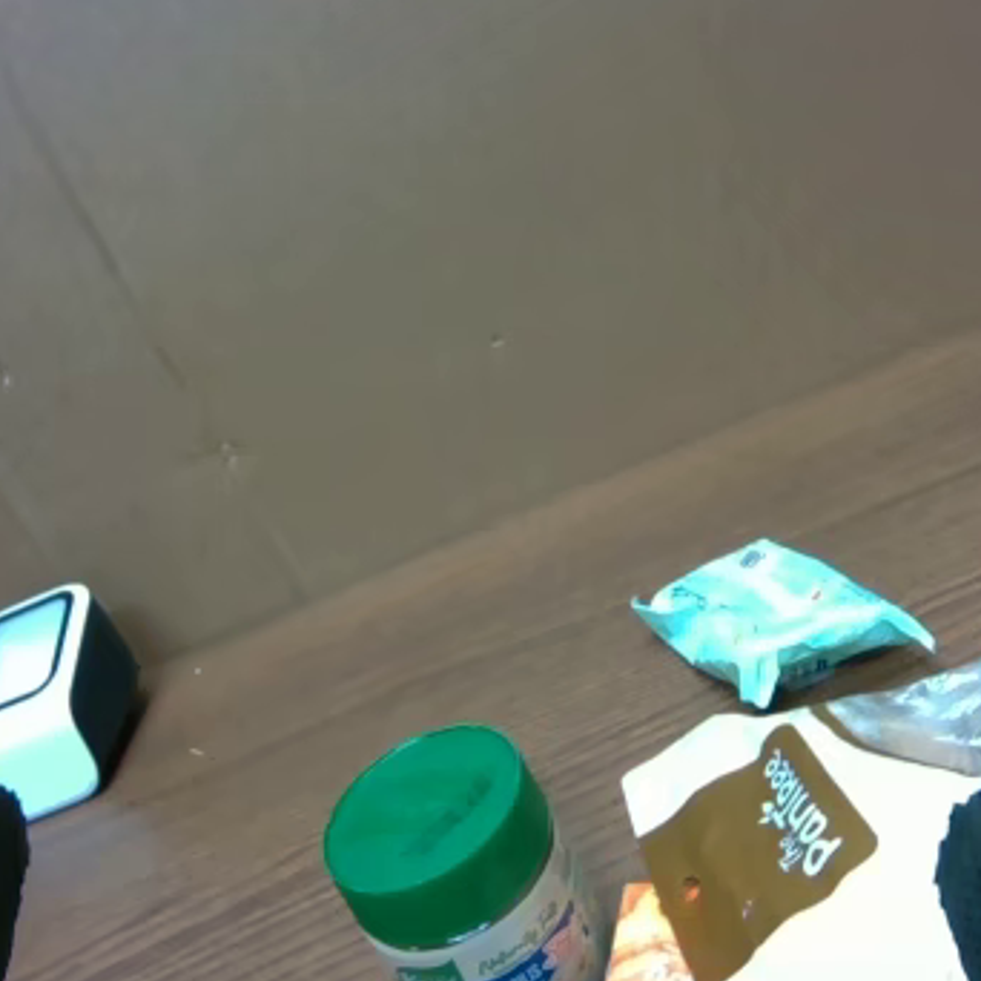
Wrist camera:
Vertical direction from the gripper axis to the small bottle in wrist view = Down.
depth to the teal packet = 38.7 cm.
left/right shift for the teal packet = 10.6 cm right.
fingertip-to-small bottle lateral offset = 1.5 cm left.
